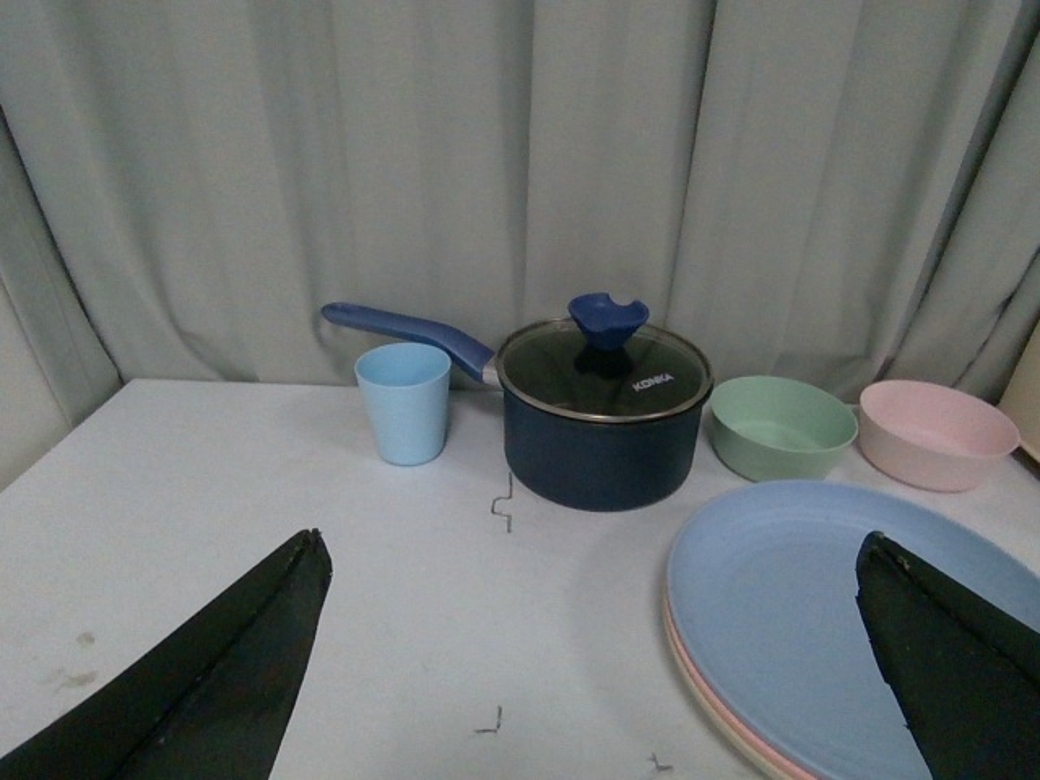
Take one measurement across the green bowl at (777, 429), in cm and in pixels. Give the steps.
Physical size ≈ 11.6 cm
Edges: (710, 428), (857, 428)
Apparent size = 857 - 710 = 147 px
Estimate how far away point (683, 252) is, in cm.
54.1
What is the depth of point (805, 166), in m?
0.50
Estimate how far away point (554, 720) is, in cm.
34.8
